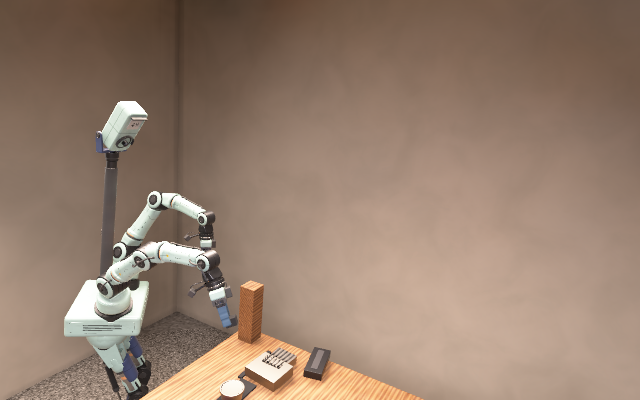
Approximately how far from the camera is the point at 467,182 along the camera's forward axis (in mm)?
2203

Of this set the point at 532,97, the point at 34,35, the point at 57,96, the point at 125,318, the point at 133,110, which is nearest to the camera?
the point at 133,110

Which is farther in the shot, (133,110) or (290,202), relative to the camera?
(290,202)

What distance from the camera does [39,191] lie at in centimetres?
233.9

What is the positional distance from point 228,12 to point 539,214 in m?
2.339

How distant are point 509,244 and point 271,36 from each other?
193.8cm

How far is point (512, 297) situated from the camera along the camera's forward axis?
2.191m

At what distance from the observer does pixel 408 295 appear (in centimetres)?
247.5

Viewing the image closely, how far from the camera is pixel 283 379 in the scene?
1.653 m

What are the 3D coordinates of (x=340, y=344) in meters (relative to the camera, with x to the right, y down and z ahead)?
(0.142, 1.002, 2.772)

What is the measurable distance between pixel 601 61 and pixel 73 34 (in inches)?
110.49

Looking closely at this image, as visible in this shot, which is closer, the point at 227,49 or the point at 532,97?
the point at 532,97

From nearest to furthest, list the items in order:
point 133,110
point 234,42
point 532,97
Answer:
point 133,110 → point 532,97 → point 234,42

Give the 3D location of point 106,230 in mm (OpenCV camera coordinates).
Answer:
(-963, 138, 1802)

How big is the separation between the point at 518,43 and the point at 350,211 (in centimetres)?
129.9

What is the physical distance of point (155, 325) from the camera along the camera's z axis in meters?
3.284

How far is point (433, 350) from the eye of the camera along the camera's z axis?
245.7cm

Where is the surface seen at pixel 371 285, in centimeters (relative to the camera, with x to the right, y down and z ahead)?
(33.3, 55.3, 258.4)

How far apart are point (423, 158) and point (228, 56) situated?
155.3 centimetres

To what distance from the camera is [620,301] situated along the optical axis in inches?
77.09

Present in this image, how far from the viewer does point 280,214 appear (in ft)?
9.287

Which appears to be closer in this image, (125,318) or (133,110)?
(133,110)

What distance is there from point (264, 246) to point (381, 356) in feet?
3.646
